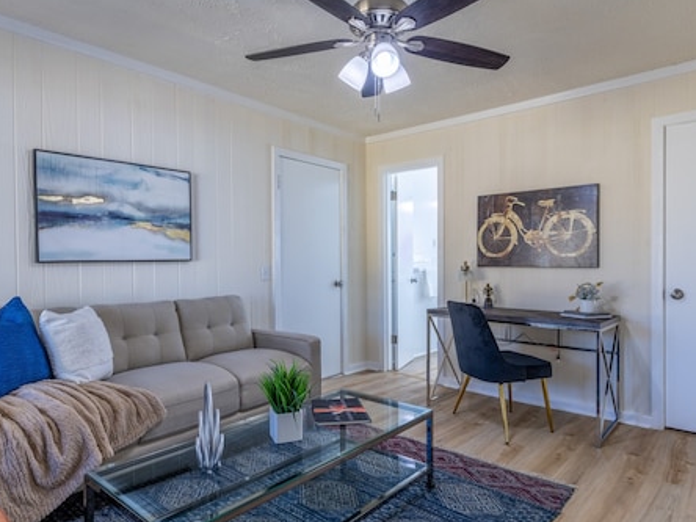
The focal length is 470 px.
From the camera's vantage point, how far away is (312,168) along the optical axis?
4175mm

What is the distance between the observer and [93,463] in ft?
6.18

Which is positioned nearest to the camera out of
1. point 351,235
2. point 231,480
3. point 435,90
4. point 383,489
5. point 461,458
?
point 231,480

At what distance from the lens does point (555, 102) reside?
3527 millimetres

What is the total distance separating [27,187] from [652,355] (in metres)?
3.94

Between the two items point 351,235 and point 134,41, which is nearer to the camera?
point 134,41

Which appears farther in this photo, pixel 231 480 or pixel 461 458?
pixel 461 458

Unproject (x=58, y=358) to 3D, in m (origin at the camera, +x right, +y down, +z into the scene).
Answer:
(-1.41, 0.47, 2.23)

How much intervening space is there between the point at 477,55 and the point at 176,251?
220 cm

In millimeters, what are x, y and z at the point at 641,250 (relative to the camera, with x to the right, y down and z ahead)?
(1972, -73, 3165)

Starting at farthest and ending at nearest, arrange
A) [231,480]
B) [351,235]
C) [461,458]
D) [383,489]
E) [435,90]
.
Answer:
[351,235]
[435,90]
[461,458]
[383,489]
[231,480]

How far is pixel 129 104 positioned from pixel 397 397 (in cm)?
289

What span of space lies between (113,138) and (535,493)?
306 cm

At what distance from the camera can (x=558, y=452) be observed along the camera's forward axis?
9.01 feet

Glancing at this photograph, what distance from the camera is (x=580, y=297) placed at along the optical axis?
3189 millimetres

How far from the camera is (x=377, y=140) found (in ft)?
15.3

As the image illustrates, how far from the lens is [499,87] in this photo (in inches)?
132

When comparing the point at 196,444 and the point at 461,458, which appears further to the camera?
the point at 461,458

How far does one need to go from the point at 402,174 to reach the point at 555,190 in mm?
1676

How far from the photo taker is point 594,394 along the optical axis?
3.35 m

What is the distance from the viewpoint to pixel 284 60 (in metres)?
2.89

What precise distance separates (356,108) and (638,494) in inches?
124

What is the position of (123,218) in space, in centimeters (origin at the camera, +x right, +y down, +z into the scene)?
(-139, -26, 286)
